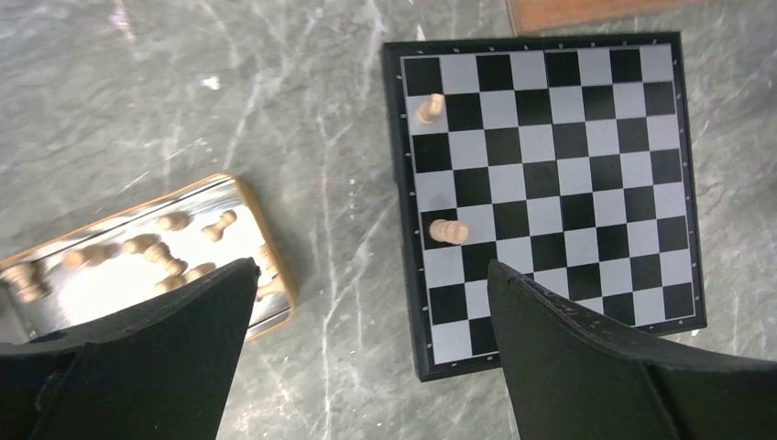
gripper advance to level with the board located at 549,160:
17.9 centimetres
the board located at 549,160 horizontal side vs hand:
right
